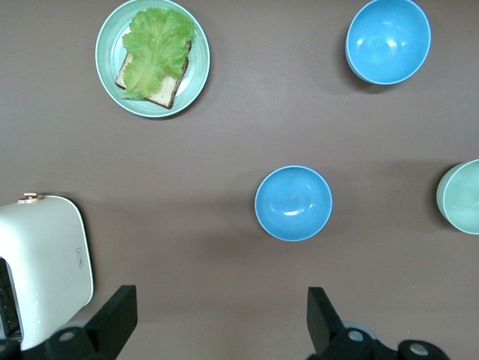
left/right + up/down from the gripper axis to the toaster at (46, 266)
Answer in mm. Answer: left: 291 mm / down: 90 mm
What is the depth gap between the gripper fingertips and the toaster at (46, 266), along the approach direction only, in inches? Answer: ~10.6 in
